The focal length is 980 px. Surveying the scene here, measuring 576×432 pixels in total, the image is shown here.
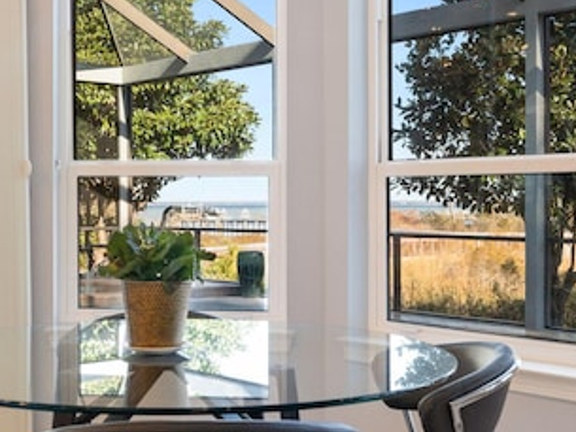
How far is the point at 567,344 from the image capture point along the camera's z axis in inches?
132

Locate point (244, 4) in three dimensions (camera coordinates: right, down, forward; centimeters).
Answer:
(-18, -84, 393)

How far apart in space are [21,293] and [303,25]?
1.52 meters

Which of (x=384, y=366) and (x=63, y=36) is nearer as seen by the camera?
(x=384, y=366)

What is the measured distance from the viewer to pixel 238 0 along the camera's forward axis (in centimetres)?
394

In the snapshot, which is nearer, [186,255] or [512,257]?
[186,255]

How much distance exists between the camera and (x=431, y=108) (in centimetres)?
371

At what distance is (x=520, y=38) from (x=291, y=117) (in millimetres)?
888

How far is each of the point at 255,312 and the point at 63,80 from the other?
4.04 feet

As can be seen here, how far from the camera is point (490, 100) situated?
3527 mm

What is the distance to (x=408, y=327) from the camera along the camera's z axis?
3742mm

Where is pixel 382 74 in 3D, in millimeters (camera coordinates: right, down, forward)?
(355, -539, 3828)

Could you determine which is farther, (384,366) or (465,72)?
(465,72)

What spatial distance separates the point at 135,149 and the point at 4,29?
696 millimetres

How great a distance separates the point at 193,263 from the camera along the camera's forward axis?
8.00ft

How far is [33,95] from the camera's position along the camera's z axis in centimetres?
390

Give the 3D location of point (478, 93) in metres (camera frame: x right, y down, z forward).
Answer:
(0.66, -0.43, 3.56)

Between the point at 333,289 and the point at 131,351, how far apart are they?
1.47 m

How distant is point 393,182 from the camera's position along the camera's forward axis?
12.5 feet

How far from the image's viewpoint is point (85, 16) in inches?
157

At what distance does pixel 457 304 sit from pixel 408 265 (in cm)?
25
